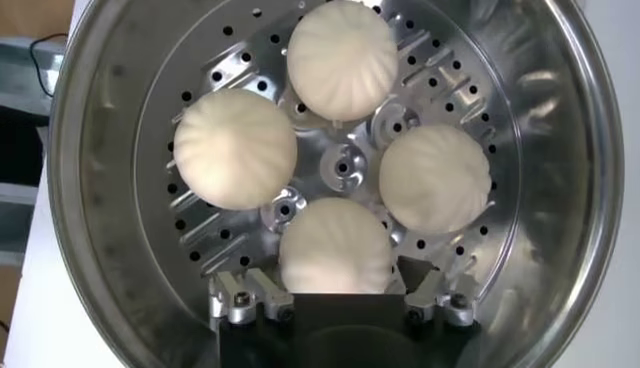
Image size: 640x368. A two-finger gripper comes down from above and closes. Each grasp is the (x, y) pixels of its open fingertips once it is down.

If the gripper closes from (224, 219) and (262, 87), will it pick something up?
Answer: Yes

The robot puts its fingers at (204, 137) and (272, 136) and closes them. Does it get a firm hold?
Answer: No

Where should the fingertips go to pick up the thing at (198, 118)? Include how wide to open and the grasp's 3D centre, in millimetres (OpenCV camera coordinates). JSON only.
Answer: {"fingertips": [[189, 202], [288, 103]], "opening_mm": 90, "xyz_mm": [-54, -23, 214]}

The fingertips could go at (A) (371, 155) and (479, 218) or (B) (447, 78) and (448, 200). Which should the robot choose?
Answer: A

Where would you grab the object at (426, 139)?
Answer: [[422, 116], [434, 246]]

